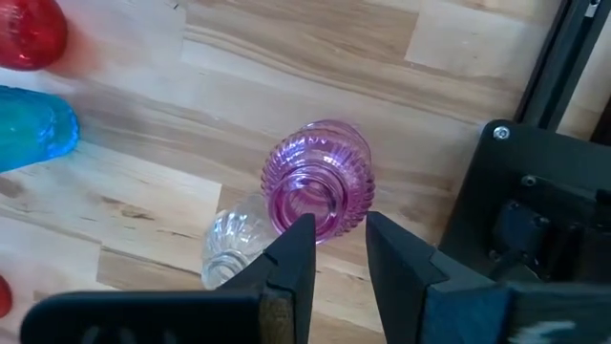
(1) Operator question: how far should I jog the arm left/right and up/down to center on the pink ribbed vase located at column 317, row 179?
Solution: Left 0.3in and up 0.2in.
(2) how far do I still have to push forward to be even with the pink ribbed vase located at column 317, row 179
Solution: Approximately 1.1in.
